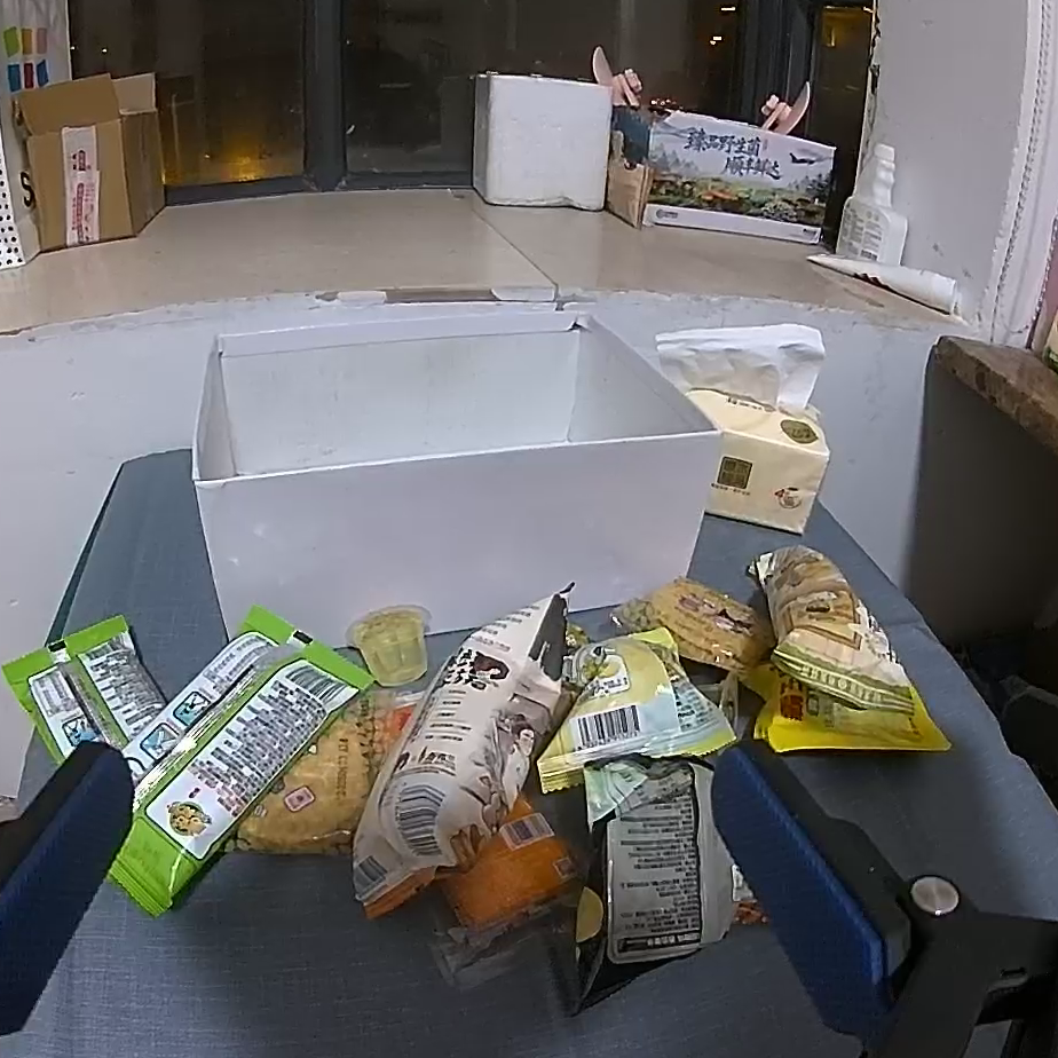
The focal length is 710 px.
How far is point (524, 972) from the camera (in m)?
0.25
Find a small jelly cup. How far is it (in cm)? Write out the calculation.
Pixel: (391, 646)
Edge pixels: (353, 647), (427, 647)
Apparent span = 427 − 353 = 74 px
True span ≈ 4.0 cm
Distance from the camera = focal length × true span ÷ apparent span = 710 × 4.0 ÷ 74 = 38.4 cm
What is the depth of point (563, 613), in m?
0.33
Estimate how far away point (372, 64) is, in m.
0.87
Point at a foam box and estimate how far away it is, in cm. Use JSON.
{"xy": [539, 136], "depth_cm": 79.6}
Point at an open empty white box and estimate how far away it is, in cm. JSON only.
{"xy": [452, 515], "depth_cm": 36.0}
